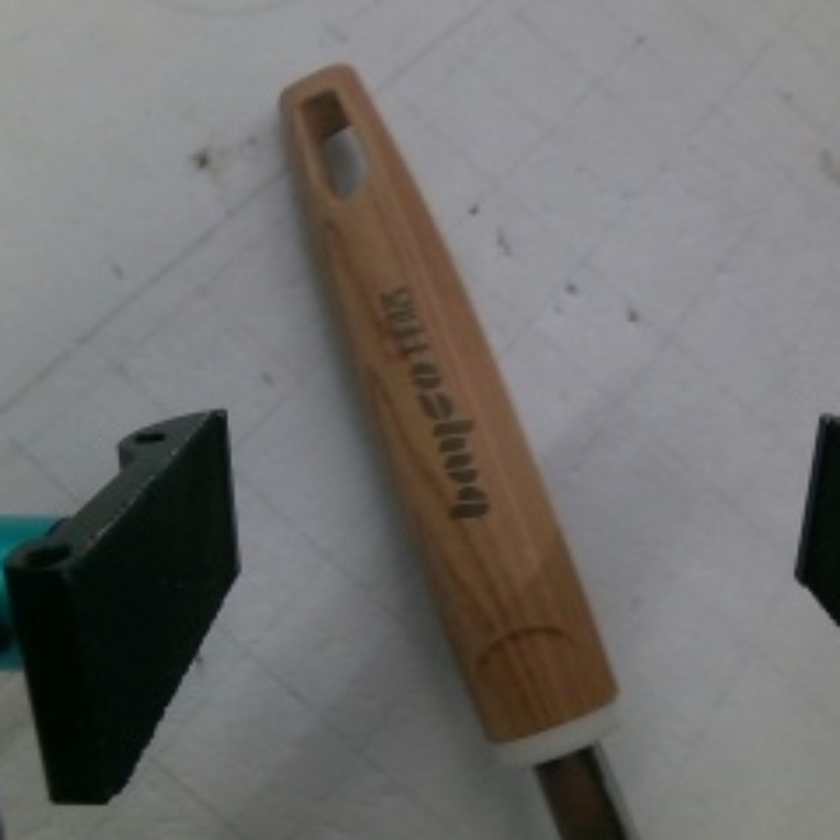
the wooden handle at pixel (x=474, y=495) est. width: 2.1 centimetres
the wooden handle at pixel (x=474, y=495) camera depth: 11.5 centimetres
